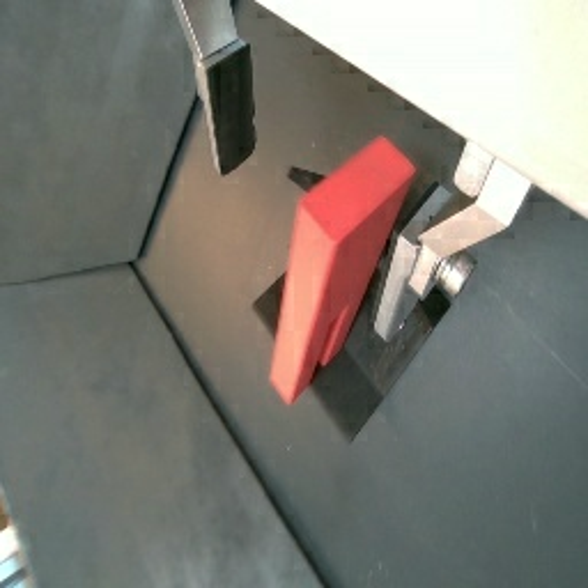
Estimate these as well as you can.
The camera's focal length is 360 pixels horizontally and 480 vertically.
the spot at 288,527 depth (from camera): 0.364 m
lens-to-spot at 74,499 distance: 0.361 m
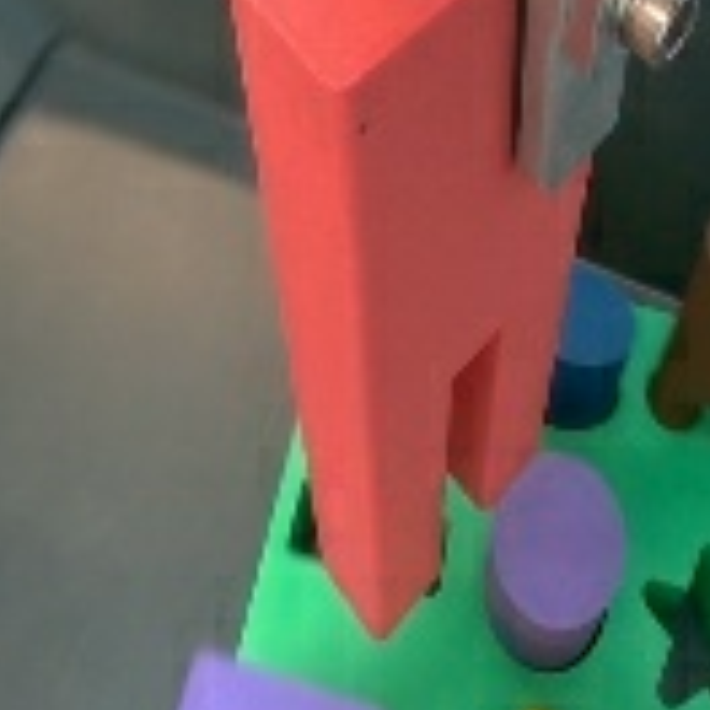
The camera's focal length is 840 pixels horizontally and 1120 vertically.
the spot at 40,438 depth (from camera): 0.451 m
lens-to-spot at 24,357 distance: 0.467 m
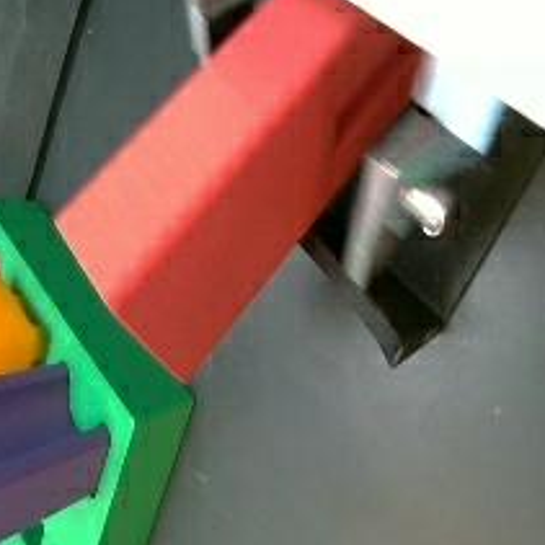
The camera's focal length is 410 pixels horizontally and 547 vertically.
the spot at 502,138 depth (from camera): 0.167 m
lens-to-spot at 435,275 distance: 0.181 m
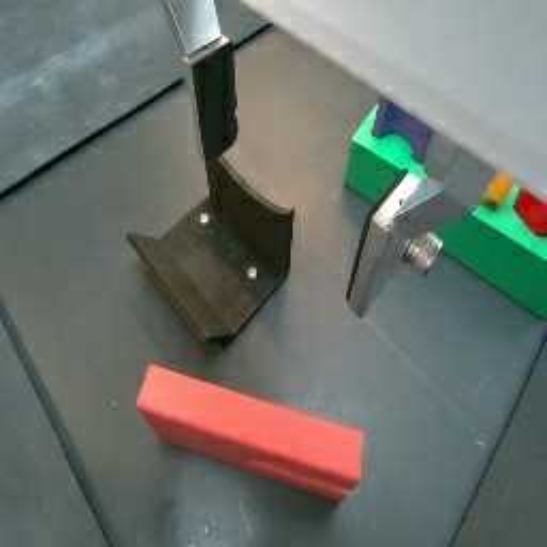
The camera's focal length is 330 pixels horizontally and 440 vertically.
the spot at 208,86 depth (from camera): 0.156 m
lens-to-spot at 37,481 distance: 0.236 m
